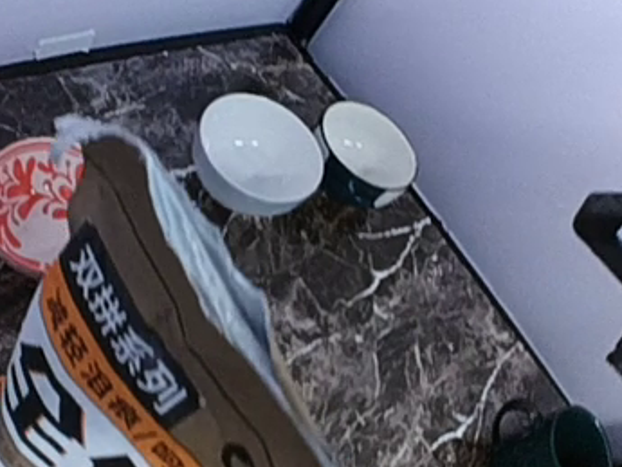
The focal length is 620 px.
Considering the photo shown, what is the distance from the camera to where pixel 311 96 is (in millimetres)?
713

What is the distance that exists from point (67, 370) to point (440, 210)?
65.5 cm

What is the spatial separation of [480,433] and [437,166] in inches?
13.42

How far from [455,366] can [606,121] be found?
0.302 m

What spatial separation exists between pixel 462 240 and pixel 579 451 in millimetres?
319

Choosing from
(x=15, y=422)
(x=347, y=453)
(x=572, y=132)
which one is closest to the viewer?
(x=15, y=422)

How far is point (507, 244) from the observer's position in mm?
728

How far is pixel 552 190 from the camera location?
0.667 metres

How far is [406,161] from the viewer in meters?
0.638

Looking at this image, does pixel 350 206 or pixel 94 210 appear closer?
pixel 94 210

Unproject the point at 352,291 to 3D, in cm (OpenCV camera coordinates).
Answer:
(3.9, 5.4, 58.4)

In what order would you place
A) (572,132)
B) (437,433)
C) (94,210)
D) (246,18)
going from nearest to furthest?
(94,210) < (437,433) < (572,132) < (246,18)

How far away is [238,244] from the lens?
54.7 centimetres

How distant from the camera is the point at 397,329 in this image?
58.7cm

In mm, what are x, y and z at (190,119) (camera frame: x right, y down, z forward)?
(-119, -111, 596)

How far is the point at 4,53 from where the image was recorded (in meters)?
0.523

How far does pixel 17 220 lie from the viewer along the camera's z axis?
1.400 ft

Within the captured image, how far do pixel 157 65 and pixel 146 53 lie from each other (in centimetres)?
2.0

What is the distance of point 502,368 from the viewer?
2.063 feet

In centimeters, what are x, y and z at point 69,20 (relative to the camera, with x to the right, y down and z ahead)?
(-23.6, -20.6, 54.7)

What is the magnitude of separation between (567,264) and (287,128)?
36.5 cm

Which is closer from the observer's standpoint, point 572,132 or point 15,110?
point 15,110

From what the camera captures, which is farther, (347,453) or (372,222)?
(372,222)
